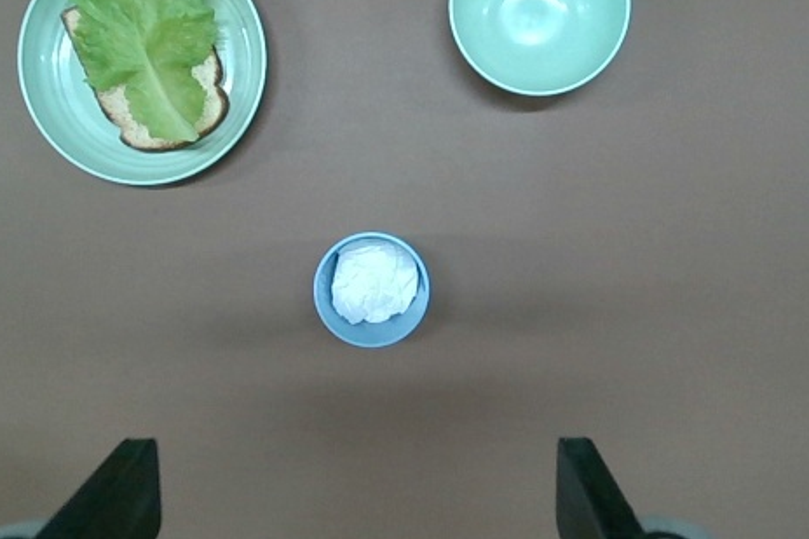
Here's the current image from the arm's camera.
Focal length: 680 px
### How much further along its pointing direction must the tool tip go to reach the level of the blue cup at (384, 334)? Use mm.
349 mm

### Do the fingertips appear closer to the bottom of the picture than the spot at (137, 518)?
no

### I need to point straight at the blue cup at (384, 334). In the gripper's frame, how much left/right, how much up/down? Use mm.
left 5 mm / down 73 mm

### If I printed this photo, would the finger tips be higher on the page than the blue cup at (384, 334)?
no

